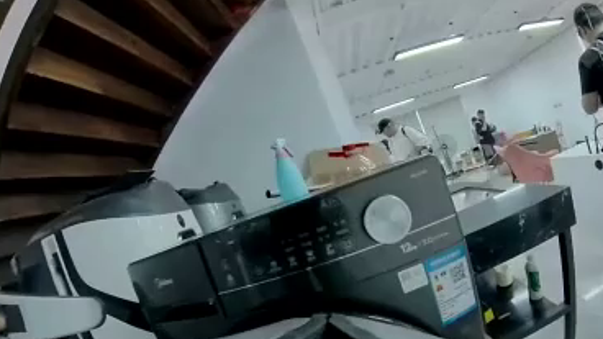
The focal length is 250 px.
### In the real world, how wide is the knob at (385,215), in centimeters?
6.5 cm

